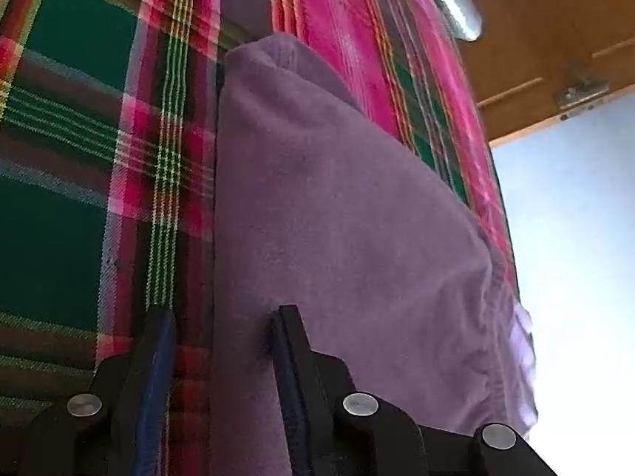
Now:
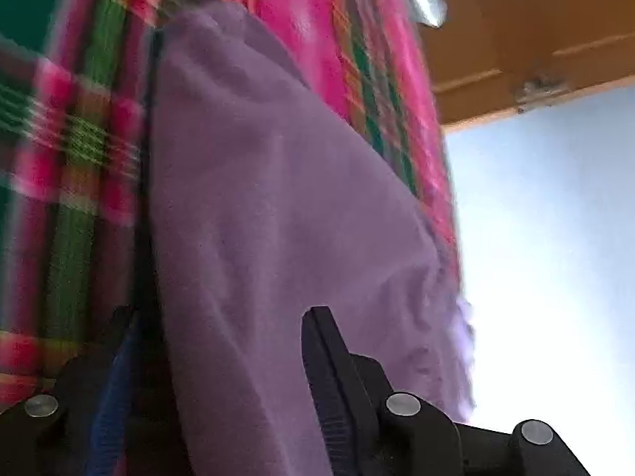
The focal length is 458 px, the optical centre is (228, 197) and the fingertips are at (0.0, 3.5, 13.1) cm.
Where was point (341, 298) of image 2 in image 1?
[403, 303]
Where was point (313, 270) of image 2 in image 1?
[373, 277]
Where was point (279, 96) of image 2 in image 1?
[329, 120]
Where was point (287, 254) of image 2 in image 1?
[344, 264]
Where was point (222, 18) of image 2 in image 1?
[275, 51]
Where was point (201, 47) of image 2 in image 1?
[256, 79]
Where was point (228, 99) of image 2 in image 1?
[281, 126]
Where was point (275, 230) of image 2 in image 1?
[331, 243]
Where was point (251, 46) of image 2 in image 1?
[302, 75]
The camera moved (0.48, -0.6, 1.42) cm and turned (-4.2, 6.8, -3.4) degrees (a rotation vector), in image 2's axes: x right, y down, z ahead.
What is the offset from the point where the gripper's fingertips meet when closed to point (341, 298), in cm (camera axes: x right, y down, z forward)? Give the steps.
In image 1: (403, 303)
Lens distortion: too large to triangulate
Estimated depth ≈ 17.2 cm
Right of the camera ≈ 4.4 cm
Down from the camera ≈ 3.9 cm
Offset = (right, down, depth) - fingertips = (4.4, 3.9, 17.2) - (0.0, 3.5, 13.1) = (4.4, 0.4, 4.1) cm
Between the fingers? no
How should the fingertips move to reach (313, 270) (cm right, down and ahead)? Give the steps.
In image 1: (373, 277)
Lens distortion: too large to triangulate
Estimated depth ≈ 16.0 cm
Right of the camera = (x - centre x) × depth / focal length = (313 - 228) × 16.0 / 458 = 3.0 cm
Down from the camera = (y - centre y) × depth / focal length = (270 - 197) × 16.0 / 458 = 2.6 cm
Offset = (right, down, depth) - fingertips = (3.0, 2.6, 16.0) - (0.0, 3.5, 13.1) = (3.0, -0.9, 2.9) cm
Between the fingers? no
